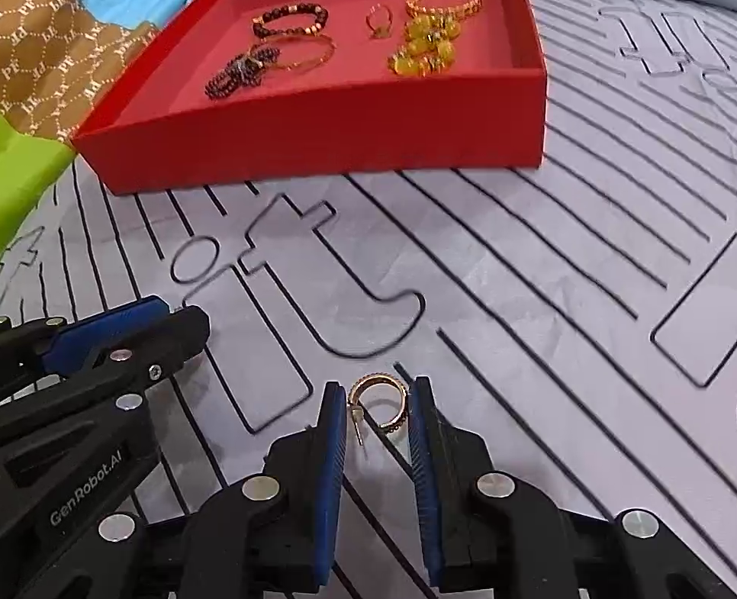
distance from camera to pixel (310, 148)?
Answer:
In camera coordinates, pixel (310, 148) has a depth of 20.2cm.
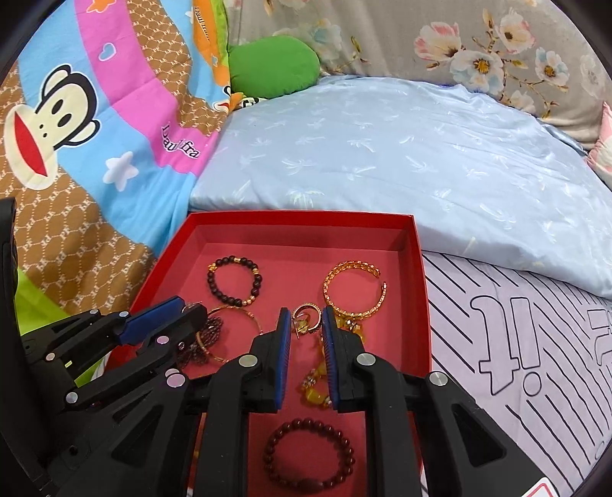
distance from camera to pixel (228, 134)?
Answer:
In camera coordinates, pixel (228, 134) has a depth of 42.6cm.
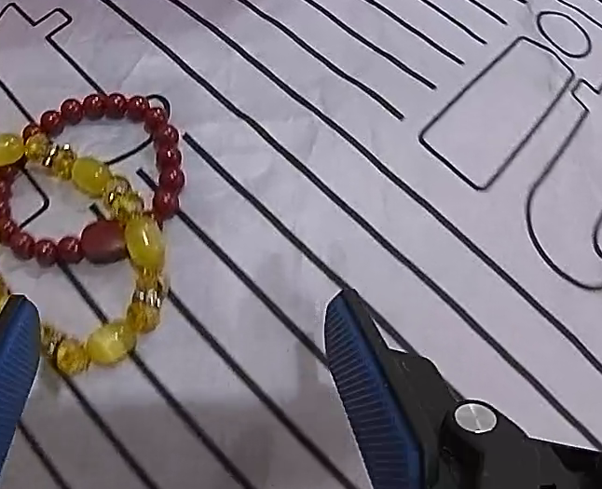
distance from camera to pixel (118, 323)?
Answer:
In camera coordinates, pixel (118, 323) has a depth of 14.8cm.
